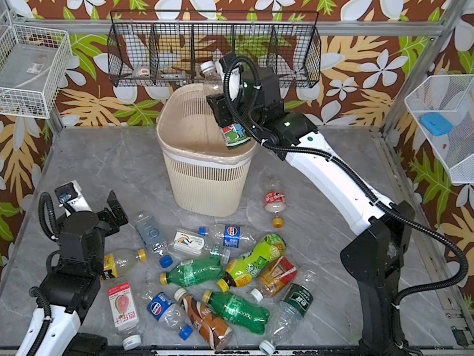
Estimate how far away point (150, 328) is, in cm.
81.9
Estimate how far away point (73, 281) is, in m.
0.567
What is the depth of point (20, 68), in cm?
87.1
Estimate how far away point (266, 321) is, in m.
0.788
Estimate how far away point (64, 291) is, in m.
0.553
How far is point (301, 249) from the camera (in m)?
0.945
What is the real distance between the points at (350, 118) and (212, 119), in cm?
56.1
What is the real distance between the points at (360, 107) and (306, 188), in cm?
37.2
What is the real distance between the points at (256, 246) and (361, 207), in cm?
41.9
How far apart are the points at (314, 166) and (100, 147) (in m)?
0.818
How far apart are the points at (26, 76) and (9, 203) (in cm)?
35.9
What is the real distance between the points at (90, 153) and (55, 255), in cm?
62.0
